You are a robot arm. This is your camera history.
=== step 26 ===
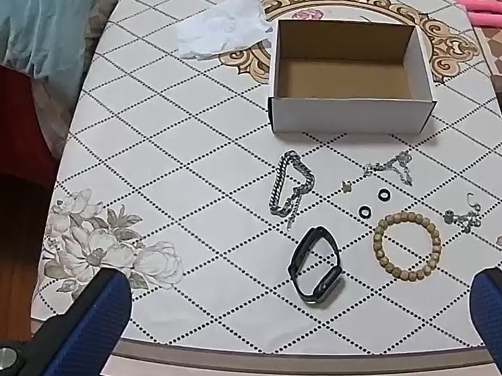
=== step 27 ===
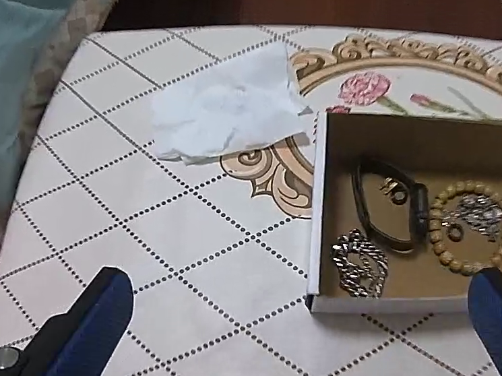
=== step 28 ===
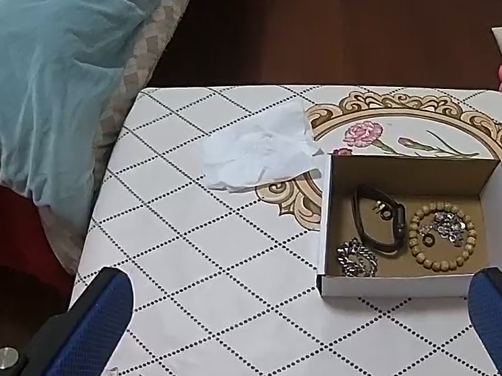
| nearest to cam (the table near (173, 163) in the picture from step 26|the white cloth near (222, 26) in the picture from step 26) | the table |
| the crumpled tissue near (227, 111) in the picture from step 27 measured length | 130 millimeters |
